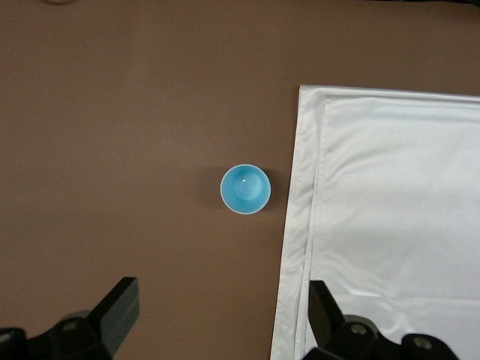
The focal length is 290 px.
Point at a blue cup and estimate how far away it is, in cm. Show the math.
Pixel: (245, 188)
Edges: (245, 164), (245, 214)
Span in the image = 214 - 164 = 50 px
True span ≈ 8.7 cm
Depth = focal length × true span / span in the image = 290 × 8.7 / 50 = 50.5 cm
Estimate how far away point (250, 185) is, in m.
0.525
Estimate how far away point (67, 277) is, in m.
0.550
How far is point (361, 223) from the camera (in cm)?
51.8
